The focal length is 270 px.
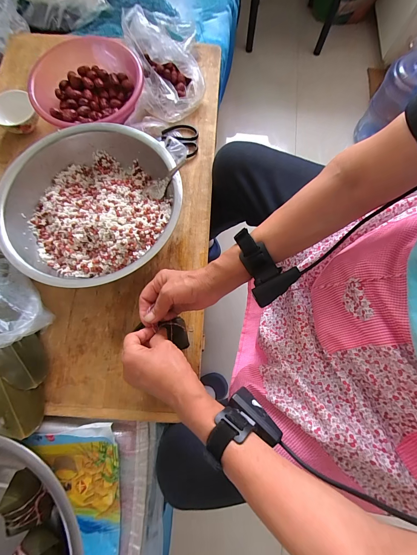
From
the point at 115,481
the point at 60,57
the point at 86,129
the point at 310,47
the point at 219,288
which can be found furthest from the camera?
the point at 310,47

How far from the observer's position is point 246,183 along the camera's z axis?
478mm

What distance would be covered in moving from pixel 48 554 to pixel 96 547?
0.217 ft

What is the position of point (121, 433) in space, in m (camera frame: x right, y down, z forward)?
(-0.143, 0.259, 0.441)

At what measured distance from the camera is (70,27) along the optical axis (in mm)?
723

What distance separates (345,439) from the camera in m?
0.302

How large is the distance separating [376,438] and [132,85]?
783 mm

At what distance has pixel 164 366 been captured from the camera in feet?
1.058

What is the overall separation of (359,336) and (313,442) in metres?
0.145

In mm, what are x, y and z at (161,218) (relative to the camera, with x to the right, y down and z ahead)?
(-84, -105, 475)

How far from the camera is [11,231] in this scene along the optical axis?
46.4cm

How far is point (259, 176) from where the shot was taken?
470 millimetres

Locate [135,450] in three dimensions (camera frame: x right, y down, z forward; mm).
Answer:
(-119, 283, 436)

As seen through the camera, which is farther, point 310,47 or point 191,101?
point 310,47

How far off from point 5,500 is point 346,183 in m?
0.619

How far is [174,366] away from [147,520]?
0.290m

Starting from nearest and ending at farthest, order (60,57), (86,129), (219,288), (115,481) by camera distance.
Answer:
(219,288) < (115,481) < (86,129) < (60,57)

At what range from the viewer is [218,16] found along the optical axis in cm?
75.6

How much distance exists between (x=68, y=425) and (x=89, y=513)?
143 mm

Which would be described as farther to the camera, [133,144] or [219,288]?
[133,144]

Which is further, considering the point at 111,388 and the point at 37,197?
the point at 37,197

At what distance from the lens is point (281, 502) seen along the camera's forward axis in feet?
0.733

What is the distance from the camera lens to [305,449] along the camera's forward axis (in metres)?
0.331
